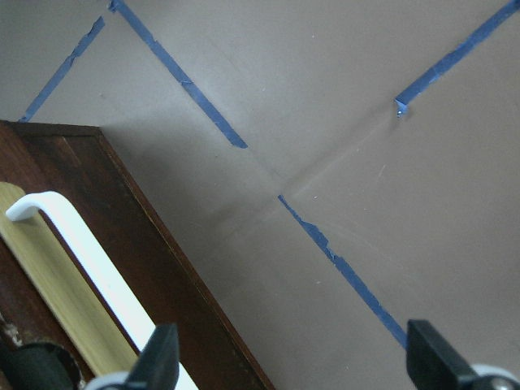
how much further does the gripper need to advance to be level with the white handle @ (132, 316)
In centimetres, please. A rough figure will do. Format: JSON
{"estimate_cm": 4}
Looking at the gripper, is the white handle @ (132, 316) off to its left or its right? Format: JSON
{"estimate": "left"}
